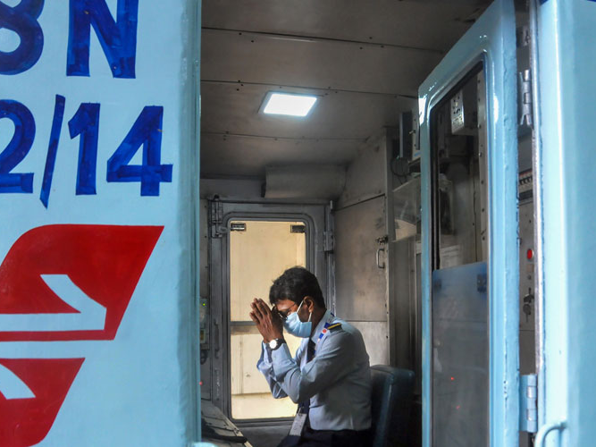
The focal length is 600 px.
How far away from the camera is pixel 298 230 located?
571 centimetres

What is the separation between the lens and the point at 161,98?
133 cm

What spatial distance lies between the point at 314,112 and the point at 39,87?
3.15 m

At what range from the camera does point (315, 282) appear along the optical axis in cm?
383

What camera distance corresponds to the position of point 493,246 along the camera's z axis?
1.66 m

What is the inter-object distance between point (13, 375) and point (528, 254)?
6.78ft

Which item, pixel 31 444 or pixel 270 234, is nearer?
pixel 31 444

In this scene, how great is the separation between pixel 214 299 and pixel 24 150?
13.8ft

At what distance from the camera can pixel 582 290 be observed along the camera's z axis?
4.77 ft

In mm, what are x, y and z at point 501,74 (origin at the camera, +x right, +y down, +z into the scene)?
(555, -406, 1635)

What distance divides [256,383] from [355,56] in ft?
13.4

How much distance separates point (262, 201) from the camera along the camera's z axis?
561 cm

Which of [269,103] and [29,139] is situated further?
[269,103]

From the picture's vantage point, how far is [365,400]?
133 inches

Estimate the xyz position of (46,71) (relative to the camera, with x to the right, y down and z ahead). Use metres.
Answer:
(-0.55, -0.33, 1.30)

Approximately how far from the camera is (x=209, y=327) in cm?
536

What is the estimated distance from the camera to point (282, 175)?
543 cm

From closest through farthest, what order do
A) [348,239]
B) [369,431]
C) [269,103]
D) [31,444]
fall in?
1. [31,444]
2. [369,431]
3. [269,103]
4. [348,239]

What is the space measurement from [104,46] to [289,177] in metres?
4.12

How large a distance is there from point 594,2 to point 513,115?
13.2 inches

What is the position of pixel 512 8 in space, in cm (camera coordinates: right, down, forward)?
(58, -59, 164)

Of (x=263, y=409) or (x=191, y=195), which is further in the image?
(x=263, y=409)

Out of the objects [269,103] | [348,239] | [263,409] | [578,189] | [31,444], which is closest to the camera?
[31,444]
